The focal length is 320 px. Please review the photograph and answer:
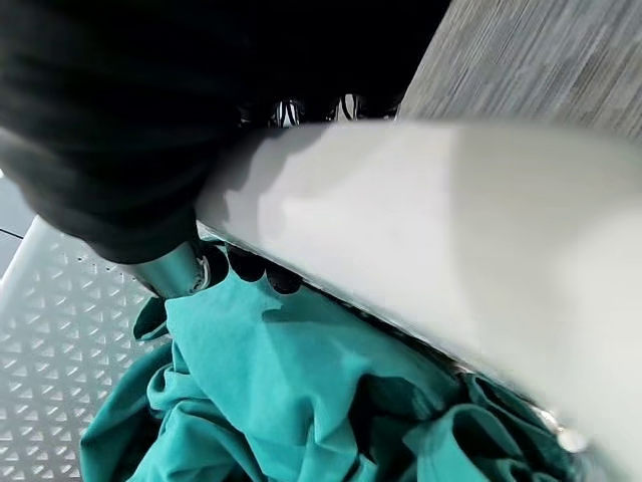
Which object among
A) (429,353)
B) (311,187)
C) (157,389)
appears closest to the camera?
(311,187)

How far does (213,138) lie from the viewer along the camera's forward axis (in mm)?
66

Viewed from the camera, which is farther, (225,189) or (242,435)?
(242,435)

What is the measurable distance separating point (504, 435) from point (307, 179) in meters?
0.085

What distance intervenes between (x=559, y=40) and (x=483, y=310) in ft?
0.384

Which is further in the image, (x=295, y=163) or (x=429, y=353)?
(x=429, y=353)

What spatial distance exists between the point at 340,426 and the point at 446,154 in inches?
3.31

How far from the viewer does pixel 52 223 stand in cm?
6.3

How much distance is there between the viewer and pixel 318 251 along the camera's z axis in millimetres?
62

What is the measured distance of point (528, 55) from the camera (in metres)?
0.111

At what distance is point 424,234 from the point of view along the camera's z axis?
51 mm

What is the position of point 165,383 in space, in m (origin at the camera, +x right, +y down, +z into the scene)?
(-0.063, 0.057, 0.142)

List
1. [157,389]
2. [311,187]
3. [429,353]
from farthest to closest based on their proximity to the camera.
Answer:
[157,389] → [429,353] → [311,187]

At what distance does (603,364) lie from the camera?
0.040 metres

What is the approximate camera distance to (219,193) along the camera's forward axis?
0.075m

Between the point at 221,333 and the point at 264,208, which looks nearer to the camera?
the point at 264,208

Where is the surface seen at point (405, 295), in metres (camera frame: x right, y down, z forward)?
(0.017, 0.007, 0.054)

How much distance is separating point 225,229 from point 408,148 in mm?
46

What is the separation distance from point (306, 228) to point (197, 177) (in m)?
0.029

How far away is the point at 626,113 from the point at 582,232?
0.107 m

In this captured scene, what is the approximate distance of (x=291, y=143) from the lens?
0.066 meters

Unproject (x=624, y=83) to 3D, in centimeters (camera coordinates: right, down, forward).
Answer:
(10.5, -5.7, 10.2)

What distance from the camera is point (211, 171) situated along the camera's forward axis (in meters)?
0.074
